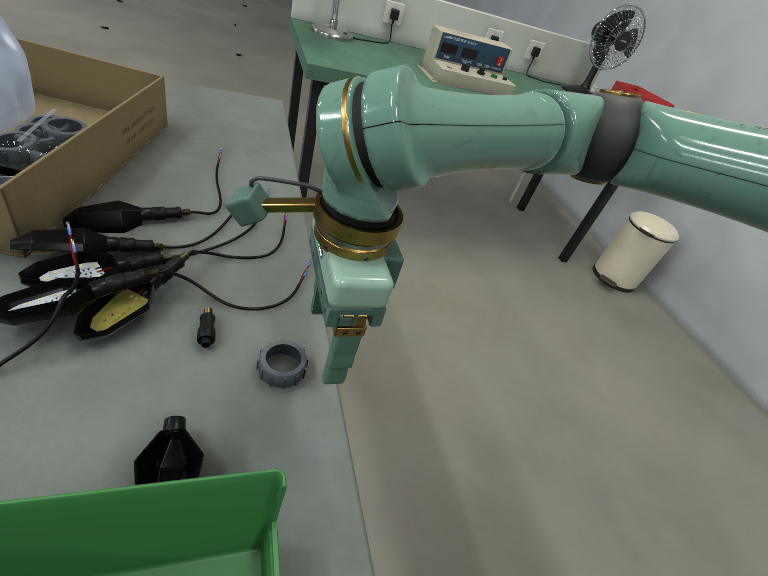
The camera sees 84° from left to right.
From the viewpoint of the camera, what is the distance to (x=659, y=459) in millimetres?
1505

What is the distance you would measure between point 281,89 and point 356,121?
342.5 cm

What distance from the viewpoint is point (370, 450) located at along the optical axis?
1250 millimetres

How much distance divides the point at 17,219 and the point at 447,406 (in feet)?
4.092

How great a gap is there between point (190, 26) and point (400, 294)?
3671mm

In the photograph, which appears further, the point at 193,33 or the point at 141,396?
the point at 193,33

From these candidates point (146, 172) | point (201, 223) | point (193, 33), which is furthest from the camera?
point (193, 33)

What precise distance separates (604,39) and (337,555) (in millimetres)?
2378

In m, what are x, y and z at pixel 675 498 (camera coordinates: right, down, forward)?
(0.959, 0.693, 1.399)

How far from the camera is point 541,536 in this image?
1190mm

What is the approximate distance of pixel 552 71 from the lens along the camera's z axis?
7.160ft

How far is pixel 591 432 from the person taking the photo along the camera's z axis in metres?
1.517

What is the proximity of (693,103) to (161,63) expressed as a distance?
3.366 meters

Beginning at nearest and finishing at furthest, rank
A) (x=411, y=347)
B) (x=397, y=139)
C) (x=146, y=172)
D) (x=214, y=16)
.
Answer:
(x=397, y=139), (x=146, y=172), (x=411, y=347), (x=214, y=16)

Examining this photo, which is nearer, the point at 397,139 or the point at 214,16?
the point at 397,139

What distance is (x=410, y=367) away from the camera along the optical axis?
1527 millimetres

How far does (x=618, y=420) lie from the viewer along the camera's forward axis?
5.229ft

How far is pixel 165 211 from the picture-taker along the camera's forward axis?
59.4cm

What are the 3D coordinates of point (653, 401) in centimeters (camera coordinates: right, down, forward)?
(109.1, 46.0, 172.1)

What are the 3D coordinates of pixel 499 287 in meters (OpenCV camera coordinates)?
(0.555, -0.002, 2.043)

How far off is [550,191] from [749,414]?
184.5 cm

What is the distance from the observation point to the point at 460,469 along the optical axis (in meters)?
1.279

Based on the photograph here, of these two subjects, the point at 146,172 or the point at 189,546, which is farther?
the point at 146,172
